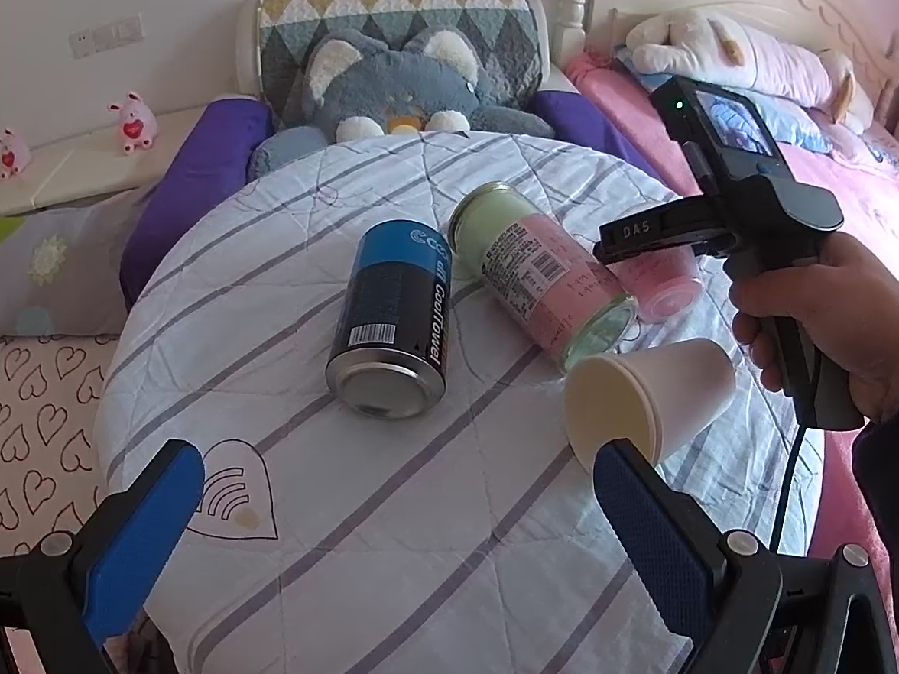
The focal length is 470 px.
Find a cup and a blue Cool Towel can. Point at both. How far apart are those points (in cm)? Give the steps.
Cup: pixel (658, 396), depth ≈ 19.5 cm
Blue Cool Towel can: pixel (391, 344), depth ≈ 23.3 cm
Offset in the image plane ≈ 12.9 cm
Depth offset = 23.3 - 19.5 = 3.8 cm
Distance = √(offset in the image plane² + depth offset²) = √(12.9² + 3.8²) = 13.4 cm
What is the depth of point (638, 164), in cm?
74.6
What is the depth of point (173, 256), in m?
0.389
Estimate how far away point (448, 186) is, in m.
0.435
